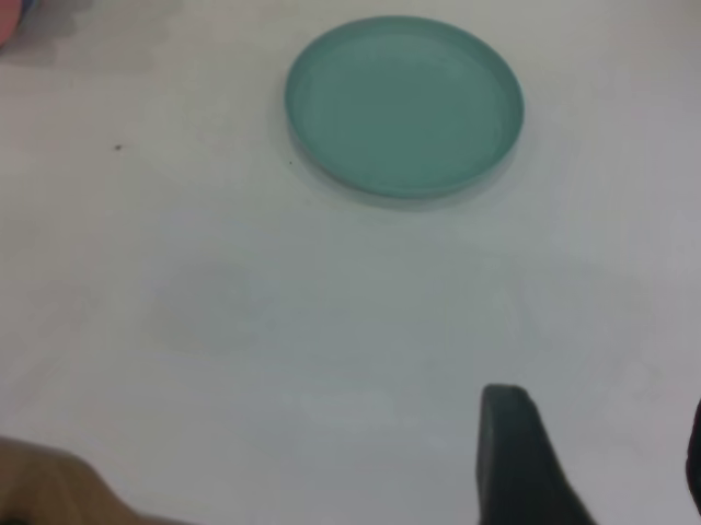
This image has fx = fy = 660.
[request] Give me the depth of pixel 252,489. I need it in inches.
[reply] The depth is 16.8 in.
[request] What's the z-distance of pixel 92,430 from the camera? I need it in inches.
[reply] Estimated at 17.5 in.
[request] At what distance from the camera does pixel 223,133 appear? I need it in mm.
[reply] About 580 mm from the camera.
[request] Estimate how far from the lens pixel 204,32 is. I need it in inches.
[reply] It's 25.4 in away.
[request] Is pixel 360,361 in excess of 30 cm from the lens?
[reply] Yep.
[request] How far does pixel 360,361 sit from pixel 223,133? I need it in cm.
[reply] I get 24.3 cm.
